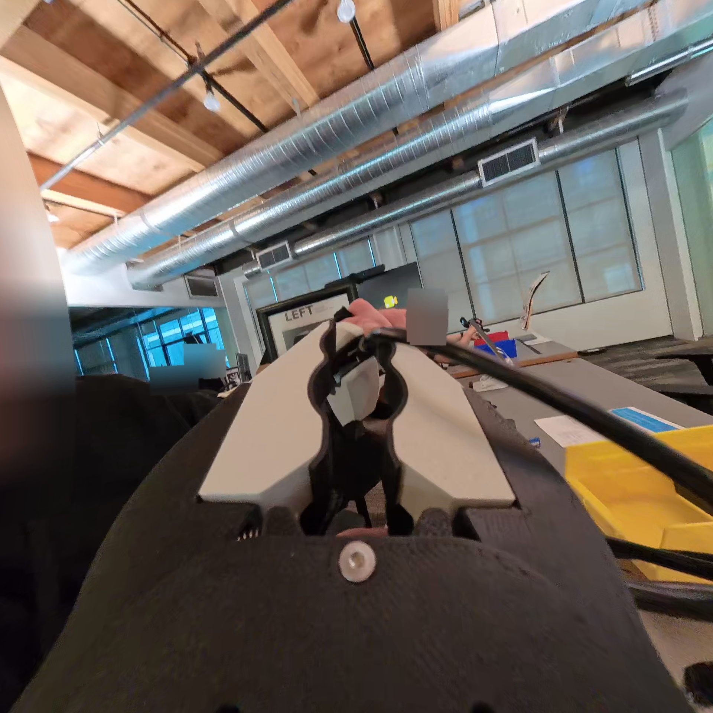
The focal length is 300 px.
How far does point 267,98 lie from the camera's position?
2816 millimetres

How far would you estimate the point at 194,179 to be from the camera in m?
3.041

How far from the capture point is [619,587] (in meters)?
0.050

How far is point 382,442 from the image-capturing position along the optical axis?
1.262 feet

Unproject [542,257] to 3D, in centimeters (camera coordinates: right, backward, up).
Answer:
(287.4, -462.6, 152.5)

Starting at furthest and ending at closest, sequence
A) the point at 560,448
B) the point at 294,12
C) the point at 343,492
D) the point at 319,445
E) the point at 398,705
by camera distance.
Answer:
the point at 294,12 > the point at 560,448 > the point at 343,492 > the point at 319,445 > the point at 398,705

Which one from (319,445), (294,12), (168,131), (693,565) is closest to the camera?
(319,445)

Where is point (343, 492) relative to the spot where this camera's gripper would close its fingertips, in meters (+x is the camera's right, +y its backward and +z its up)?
(-0.019, -0.267, -0.206)

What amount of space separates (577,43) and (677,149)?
230.1cm

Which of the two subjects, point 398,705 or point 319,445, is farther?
point 319,445

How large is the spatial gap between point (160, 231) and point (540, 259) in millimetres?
5246

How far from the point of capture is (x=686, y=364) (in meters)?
3.046

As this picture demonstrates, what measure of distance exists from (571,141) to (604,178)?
1045 millimetres

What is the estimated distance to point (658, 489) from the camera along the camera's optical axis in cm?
48.2

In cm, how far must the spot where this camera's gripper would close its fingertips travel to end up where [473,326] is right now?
226.9

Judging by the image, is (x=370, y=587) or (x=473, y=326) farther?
(x=473, y=326)

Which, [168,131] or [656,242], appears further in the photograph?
[656,242]

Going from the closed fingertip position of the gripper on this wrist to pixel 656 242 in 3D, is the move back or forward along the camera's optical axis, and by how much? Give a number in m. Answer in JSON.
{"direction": "forward", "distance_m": 3.927}

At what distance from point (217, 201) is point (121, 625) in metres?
3.826

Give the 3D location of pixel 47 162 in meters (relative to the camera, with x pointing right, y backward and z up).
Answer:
(-2.952, -2.860, 1.858)

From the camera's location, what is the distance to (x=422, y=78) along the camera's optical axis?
226.0 cm

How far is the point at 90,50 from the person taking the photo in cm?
208.2

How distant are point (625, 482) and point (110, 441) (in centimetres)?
74.2

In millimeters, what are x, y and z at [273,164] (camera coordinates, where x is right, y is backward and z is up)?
(-781, -2816, 1809)

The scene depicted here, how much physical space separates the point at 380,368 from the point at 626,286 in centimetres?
574.4

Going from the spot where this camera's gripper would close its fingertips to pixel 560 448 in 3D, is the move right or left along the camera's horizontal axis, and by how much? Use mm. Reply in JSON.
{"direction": "right", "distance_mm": 535}

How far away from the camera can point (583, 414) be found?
0.208 feet
